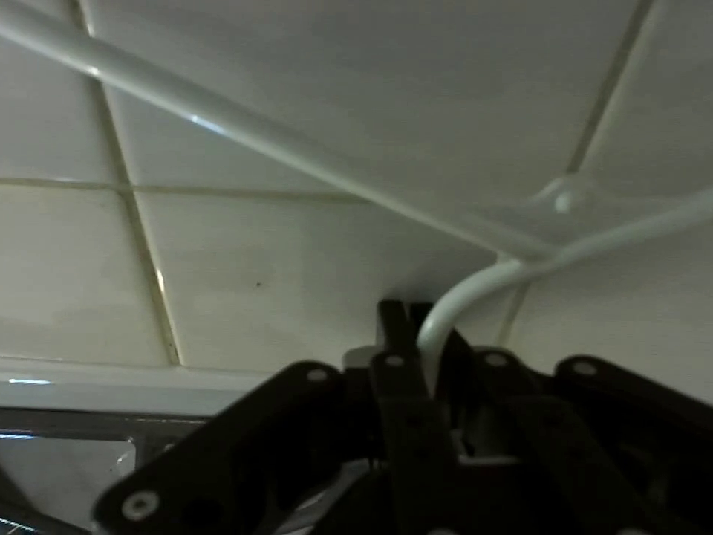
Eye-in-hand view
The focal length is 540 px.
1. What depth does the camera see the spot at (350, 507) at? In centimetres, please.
8.6
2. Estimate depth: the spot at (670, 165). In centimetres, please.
13.5
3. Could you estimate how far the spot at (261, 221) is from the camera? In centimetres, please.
14.6
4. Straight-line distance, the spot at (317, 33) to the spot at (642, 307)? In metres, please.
0.127
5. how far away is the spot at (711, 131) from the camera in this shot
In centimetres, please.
12.9
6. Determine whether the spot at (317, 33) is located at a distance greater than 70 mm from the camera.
Yes
